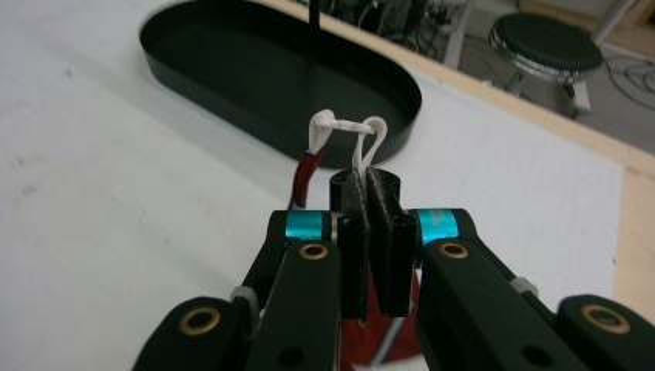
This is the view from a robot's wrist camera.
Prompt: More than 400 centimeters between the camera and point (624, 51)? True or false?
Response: False.

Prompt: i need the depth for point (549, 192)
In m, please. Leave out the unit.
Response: 0.295

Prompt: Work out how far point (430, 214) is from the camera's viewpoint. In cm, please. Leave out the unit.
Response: 8.6

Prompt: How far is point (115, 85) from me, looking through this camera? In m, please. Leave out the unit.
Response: 0.315

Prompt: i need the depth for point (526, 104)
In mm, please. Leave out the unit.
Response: 405

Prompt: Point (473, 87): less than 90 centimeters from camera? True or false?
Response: True.

